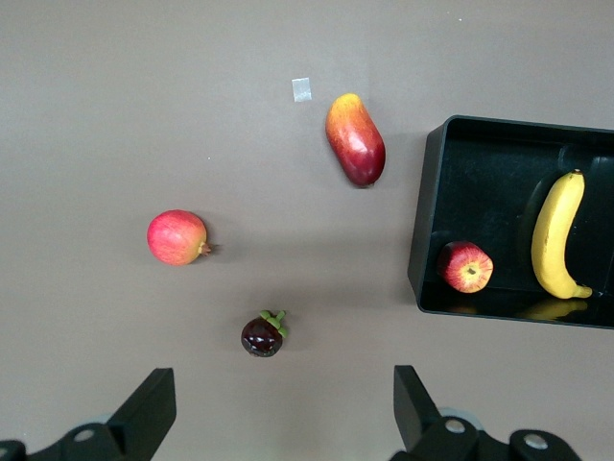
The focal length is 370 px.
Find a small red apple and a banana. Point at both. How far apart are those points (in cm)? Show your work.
Small red apple: at (463, 264), depth ≈ 49.1 cm
Banana: at (563, 199), depth ≈ 49.7 cm
Gap across the image ≈ 16.4 cm
Depth gap = 49.7 - 49.1 = 0.6 cm
Straight-line distance = √(gap across the image² + depth gap²) = √(16.4² + 0.6²) = 16.4 cm
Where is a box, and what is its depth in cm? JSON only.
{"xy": [491, 170], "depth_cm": 52.6}
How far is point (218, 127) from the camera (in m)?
0.519
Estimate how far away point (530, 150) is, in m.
0.519
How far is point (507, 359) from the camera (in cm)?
58.6
